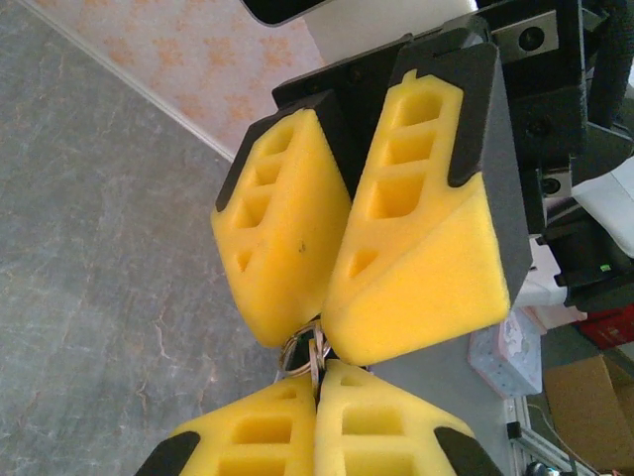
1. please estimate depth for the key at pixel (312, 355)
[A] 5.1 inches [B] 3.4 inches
[B]
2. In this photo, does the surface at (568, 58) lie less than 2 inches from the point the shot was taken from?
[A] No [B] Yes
[A]
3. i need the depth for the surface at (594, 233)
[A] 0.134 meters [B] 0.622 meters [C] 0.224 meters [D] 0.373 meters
[D]
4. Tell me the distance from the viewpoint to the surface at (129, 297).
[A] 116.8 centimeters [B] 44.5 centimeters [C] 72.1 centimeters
[B]
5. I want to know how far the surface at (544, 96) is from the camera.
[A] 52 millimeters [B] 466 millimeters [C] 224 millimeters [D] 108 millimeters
[D]
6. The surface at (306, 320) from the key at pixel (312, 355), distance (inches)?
0.5 inches.
